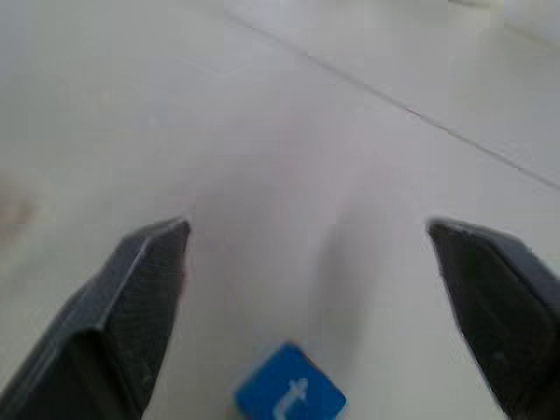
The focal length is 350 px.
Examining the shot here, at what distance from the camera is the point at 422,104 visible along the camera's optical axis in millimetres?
243

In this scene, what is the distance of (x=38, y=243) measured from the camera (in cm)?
14.4

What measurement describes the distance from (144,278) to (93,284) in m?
0.010

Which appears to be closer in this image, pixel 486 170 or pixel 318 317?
pixel 318 317

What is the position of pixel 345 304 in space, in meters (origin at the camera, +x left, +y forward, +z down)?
(-0.029, 0.146, 0.040)

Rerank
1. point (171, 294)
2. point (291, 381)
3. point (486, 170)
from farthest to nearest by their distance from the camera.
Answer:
point (486, 170) > point (291, 381) > point (171, 294)

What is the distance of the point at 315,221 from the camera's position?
0.551 ft

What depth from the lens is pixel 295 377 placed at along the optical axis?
0.389 feet

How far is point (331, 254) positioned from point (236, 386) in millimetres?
70

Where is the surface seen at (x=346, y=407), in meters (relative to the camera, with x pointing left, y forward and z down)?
(-0.025, 0.120, 0.070)

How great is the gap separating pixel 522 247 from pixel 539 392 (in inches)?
1.06

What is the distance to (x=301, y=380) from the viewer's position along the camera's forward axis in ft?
0.389

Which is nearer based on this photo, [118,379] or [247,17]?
[118,379]

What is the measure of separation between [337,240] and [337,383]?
6.3 centimetres

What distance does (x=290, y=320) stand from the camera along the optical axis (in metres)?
0.138

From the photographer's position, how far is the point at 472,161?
0.219 metres

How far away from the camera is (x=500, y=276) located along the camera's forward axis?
2.70 inches

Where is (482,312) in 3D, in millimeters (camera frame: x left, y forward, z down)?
(-45, 75, 23)

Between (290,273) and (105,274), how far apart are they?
0.097 meters

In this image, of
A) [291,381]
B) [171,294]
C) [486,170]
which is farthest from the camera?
[486,170]

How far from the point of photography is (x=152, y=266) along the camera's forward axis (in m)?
0.073

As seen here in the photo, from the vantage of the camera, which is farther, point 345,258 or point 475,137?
point 475,137
